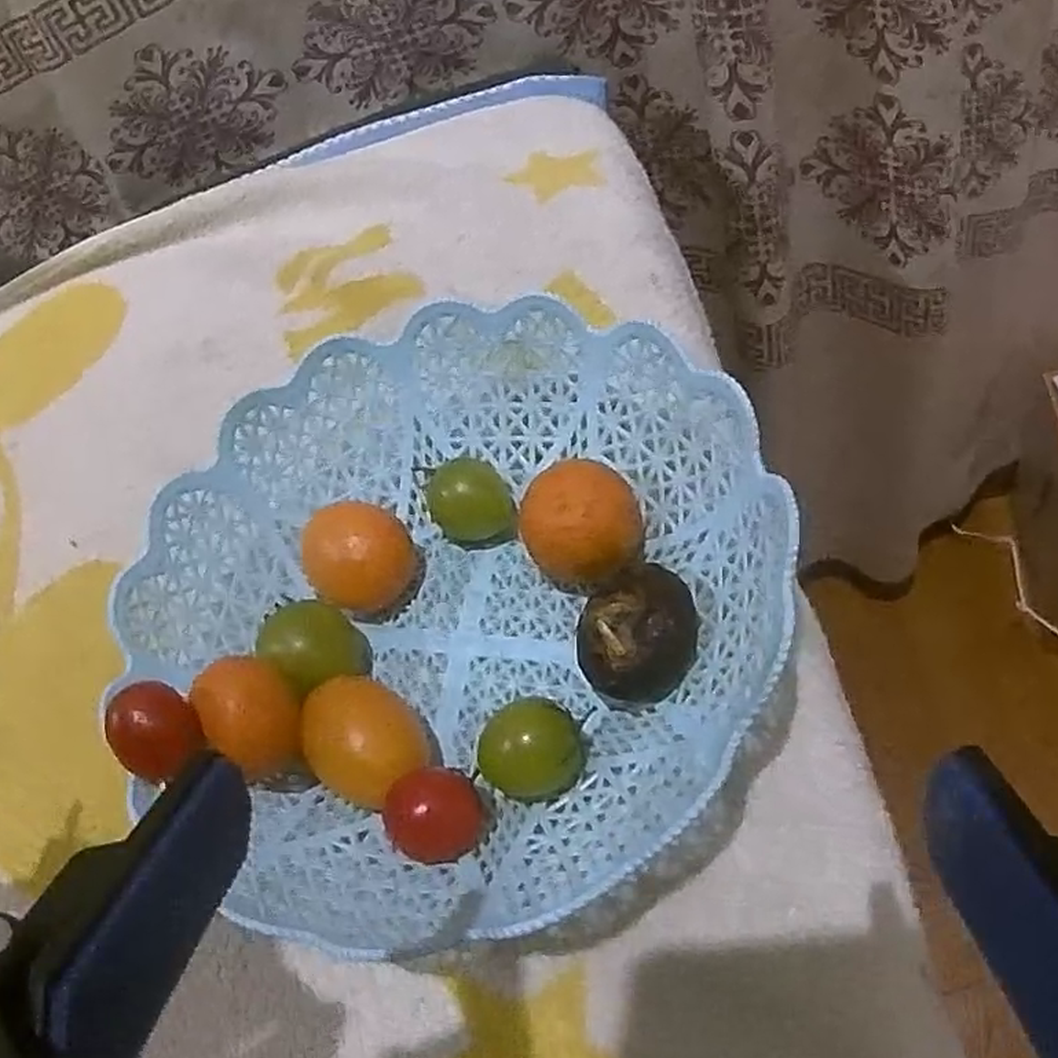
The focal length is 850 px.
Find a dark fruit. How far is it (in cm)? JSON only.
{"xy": [630, 641], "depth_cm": 22.9}
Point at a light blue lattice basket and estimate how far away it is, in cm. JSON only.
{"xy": [523, 387], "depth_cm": 29.6}
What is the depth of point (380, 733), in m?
0.230
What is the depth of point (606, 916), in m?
0.214
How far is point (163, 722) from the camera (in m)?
0.209
